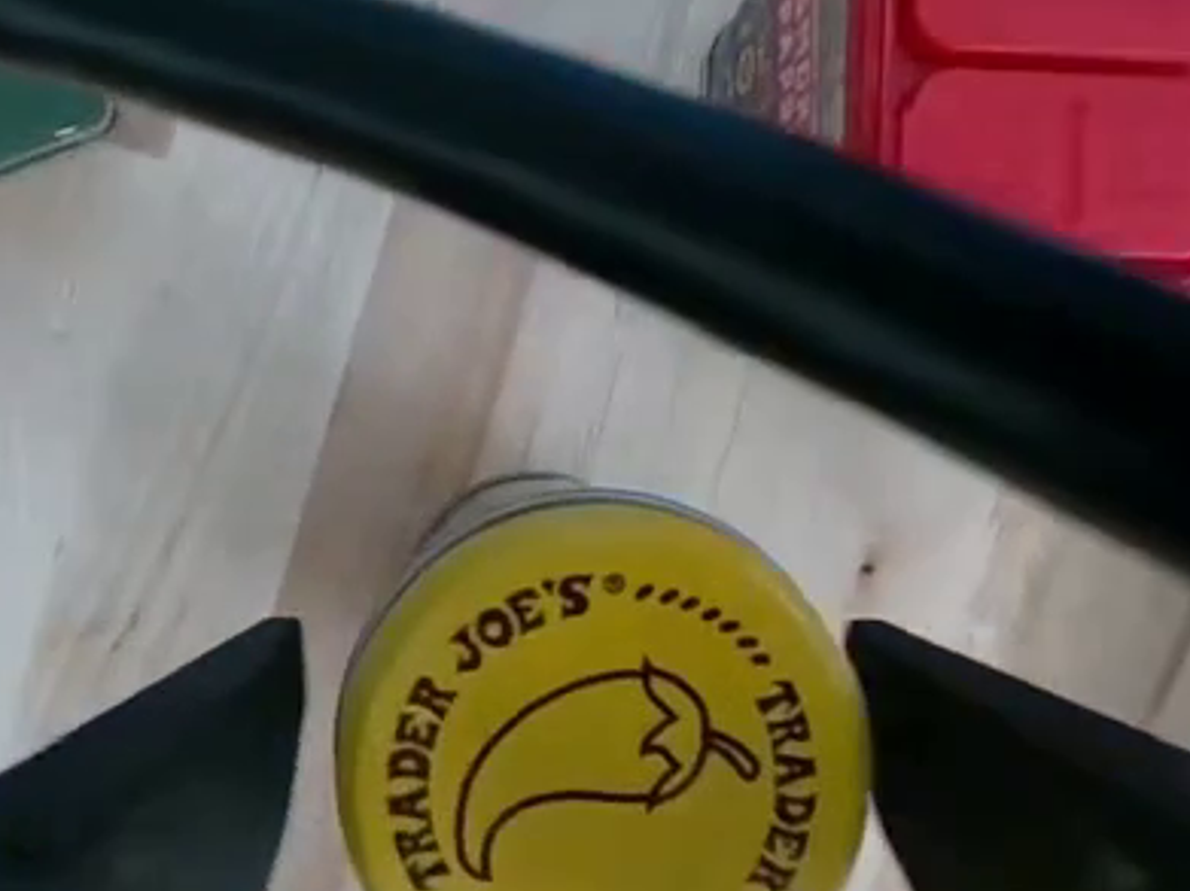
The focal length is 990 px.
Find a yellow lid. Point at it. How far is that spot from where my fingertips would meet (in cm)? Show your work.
Where the fingertips would meet: at (577, 661), depth ≈ 10.9 cm
Yellow lid: at (601, 746), depth ≈ 8.4 cm
Ahead = object depth - fingertip depth = 8.4 - 10.9 = -2.5 cm
Right of the fingertips ≈ 0.0 cm
Down from the fingertips ≈ 0.3 cm
Straight-line distance = √(ahead² + right² + down²) = √((-2.5)² + 0.0² + 0.3²) = 2.5 cm
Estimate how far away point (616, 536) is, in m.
0.084
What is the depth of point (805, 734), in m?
0.085
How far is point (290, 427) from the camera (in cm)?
19.5
